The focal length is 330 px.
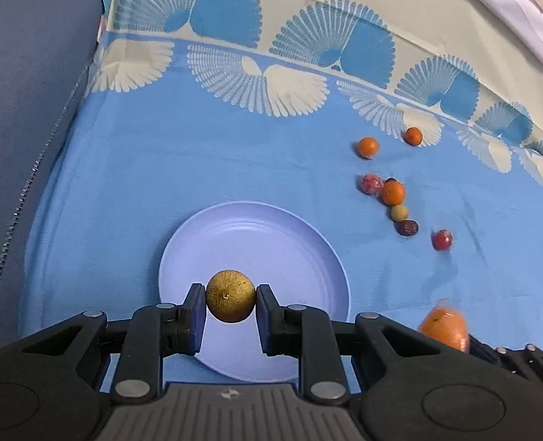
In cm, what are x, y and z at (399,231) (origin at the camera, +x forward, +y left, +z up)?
(45.5, -18.5, -1.6)

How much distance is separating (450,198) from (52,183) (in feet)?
2.030

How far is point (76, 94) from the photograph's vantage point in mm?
393

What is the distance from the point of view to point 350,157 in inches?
20.43

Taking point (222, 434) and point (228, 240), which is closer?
point (222, 434)

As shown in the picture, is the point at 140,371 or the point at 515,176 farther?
the point at 515,176

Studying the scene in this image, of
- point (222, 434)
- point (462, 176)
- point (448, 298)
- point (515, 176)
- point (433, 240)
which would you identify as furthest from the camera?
point (515, 176)

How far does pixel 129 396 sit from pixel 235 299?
3.10 inches

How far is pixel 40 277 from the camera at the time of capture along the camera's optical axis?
26.1 centimetres

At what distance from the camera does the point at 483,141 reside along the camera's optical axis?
2.414 feet

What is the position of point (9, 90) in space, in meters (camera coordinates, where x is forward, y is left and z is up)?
(0.232, 0.253, 0.128)

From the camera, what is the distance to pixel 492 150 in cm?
72.5

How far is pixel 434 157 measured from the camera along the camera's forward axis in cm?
60.0

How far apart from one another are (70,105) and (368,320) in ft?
1.496

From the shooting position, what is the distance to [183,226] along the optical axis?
1.081ft

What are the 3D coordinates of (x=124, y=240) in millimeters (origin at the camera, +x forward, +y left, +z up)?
(326, 153, -22)

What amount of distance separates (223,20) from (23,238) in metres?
0.478

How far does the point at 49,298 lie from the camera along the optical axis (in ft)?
0.841

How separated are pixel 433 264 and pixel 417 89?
17.56 inches

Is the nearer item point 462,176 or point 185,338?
point 185,338

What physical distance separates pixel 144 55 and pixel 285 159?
315 millimetres

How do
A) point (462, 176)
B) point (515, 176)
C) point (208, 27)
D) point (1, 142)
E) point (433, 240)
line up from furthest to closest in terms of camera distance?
1. point (515, 176)
2. point (462, 176)
3. point (208, 27)
4. point (433, 240)
5. point (1, 142)

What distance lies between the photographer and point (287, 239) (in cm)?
38.2
